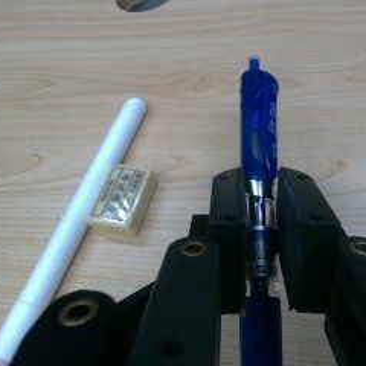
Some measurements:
the white pen @ <67, 225> depth estimate (metres): 0.162
distance from camera to point <151, 75> (metres): 0.221
the white pen @ <67, 225> distance from the blue pen @ <258, 125> (metres): 0.102
farthest of point <31, 308> and the blue pen @ <258, 125>: point <31, 308>
lens-to-small eraser @ <121, 197> distance (metres): 0.161
sensor-to-point <299, 125> distance (metres): 0.175
point <186, 339> distance from viewpoint (metres): 0.050
